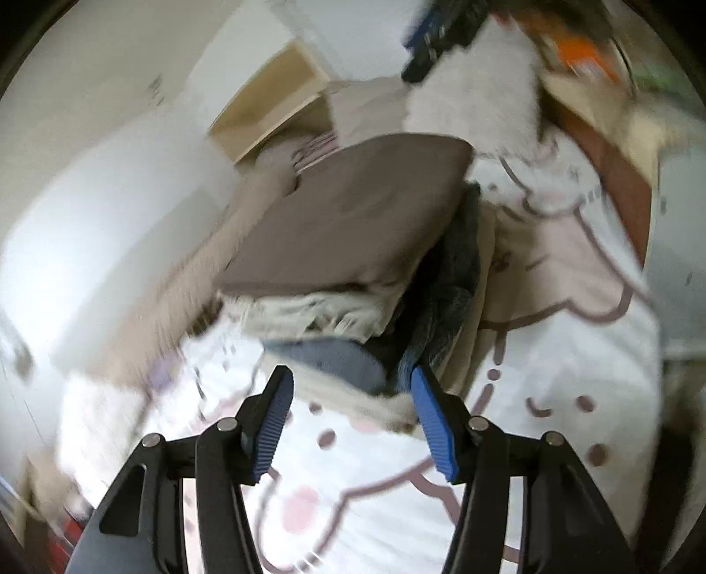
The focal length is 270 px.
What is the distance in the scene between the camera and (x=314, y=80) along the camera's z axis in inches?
39.07

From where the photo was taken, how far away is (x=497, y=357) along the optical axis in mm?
239

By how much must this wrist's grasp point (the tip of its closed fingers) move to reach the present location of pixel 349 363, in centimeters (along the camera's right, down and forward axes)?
(0.0, 1.6, 8.9)

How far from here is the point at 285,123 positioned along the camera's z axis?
1080 millimetres

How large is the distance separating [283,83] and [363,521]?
163.8cm

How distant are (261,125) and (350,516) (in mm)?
1834

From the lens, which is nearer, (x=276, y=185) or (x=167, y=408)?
(x=167, y=408)

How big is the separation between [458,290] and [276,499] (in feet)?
1.028

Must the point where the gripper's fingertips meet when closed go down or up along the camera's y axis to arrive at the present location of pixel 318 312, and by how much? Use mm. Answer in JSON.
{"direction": "up", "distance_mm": 26}

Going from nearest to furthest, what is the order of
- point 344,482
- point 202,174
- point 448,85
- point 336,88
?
point 344,482, point 448,85, point 336,88, point 202,174

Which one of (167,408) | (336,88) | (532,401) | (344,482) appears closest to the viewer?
(532,401)

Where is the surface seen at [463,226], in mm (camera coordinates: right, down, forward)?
(118, -78, 257)

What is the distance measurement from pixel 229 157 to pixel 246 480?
5.274 feet

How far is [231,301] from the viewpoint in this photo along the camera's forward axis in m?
0.775

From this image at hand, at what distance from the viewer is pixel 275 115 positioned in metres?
1.272

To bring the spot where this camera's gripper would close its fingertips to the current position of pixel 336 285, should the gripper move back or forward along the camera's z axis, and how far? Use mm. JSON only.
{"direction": "forward", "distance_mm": 65}

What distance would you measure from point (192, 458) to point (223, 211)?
4.636ft

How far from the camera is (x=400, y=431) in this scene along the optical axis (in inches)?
8.55

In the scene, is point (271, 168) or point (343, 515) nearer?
point (343, 515)

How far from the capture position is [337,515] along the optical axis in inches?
8.27

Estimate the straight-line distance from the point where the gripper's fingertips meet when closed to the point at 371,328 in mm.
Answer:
59

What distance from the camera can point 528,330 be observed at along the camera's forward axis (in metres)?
0.233

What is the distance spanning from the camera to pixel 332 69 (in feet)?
2.385

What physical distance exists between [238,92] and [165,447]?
53.67 inches

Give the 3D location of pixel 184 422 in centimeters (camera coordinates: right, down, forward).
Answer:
(-36.8, 26.9, 47.5)

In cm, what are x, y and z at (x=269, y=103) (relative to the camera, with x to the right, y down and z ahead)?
(-46.4, -113.5, 120.2)

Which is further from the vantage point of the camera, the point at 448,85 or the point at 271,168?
the point at 271,168
